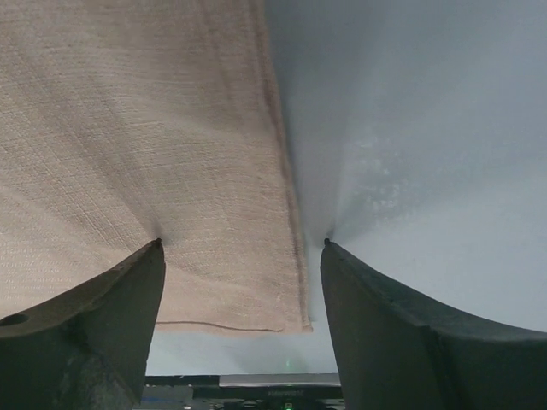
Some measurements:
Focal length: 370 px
[request] Is it the case that the spot at pixel column 415, row 309 is closer to the camera than the spot at pixel column 233, row 137?
[reply] Yes
[request] Depth estimate for the spot at pixel column 158, row 151, please. Round it.
[reply] 4 inches
[request] distance from camera to the spot at pixel column 308, row 355? Round it.
[reply] 11 inches
[request] From where this photo was taken, how far away is the spot at pixel column 18, row 227? Round it.
[reply] 6 inches
[request] Tell me if the spot at pixel column 473, row 241 is beyond 4 inches from the camera.
[reply] Yes
